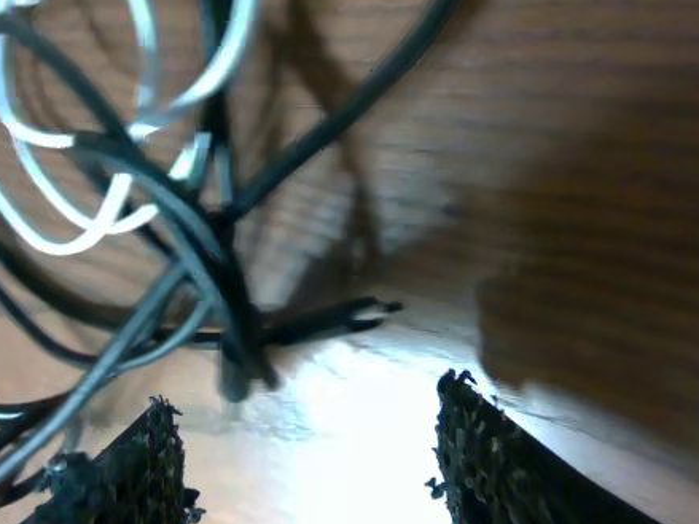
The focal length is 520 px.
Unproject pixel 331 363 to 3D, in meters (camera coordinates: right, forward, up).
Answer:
(-0.005, 0.125, -0.025)

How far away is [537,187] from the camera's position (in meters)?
0.099

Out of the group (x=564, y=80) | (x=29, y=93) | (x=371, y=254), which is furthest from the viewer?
(x=29, y=93)

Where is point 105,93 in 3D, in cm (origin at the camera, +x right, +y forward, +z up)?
(-6.8, 13.7, 4.7)

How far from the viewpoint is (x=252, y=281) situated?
0.130 meters

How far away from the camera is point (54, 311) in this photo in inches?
6.62

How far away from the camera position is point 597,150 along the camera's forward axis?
3.68 inches

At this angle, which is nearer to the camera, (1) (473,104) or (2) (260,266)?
(1) (473,104)

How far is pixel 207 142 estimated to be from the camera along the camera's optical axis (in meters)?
0.108

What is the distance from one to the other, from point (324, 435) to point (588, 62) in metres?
0.099

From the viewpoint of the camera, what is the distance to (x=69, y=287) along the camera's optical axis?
6.38 inches

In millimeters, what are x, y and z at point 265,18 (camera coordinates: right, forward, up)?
(-19, 113, 55)

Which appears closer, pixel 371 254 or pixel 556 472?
pixel 556 472

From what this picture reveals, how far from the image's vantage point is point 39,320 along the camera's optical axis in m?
0.173

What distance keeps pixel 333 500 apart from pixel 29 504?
0.151 m

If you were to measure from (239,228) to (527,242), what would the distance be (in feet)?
0.219

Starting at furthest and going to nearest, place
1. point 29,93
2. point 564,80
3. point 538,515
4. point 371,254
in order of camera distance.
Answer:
point 29,93, point 371,254, point 564,80, point 538,515

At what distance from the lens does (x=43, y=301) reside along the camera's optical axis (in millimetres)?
169

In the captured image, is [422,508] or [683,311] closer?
[683,311]

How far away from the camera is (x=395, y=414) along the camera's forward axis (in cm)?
12.1

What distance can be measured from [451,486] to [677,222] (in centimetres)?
5.8

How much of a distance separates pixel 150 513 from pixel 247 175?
75 mm

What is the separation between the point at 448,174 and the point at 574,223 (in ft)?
0.080
